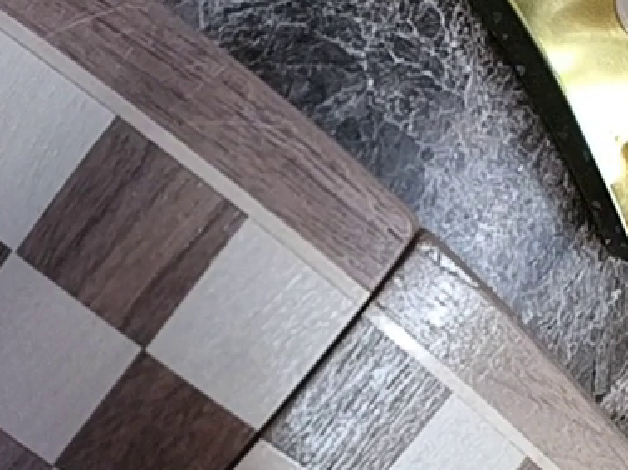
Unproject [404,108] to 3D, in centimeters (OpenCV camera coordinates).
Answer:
(2.2, -3.0, 13.5)

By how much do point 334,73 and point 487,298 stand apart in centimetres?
6.0

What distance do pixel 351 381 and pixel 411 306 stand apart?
0.019m

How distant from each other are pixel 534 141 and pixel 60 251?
0.119m

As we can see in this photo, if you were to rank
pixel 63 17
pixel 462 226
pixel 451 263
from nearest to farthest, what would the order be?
1. pixel 63 17
2. pixel 451 263
3. pixel 462 226

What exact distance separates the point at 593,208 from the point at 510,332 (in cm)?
5.2

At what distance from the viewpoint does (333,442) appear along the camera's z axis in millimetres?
109

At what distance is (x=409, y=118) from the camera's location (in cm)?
13.5

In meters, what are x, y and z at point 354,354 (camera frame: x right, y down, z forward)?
(0.008, 0.023, 0.109)

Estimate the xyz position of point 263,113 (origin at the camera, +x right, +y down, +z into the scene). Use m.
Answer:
(-0.009, -0.022, 0.100)

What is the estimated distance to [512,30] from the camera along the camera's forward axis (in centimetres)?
12.9

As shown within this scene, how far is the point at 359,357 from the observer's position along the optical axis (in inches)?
4.28

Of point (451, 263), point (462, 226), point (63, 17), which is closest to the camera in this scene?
point (63, 17)

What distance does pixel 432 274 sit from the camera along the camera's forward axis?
0.365ft

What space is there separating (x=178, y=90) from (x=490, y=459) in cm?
10.2

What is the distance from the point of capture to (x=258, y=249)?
102 mm

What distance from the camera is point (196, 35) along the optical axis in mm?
97

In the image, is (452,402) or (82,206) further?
(452,402)

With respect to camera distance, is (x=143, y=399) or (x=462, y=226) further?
(x=462, y=226)

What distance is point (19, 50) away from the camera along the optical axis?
0.291ft

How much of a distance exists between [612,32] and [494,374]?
0.105 metres

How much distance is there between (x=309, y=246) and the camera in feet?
0.343
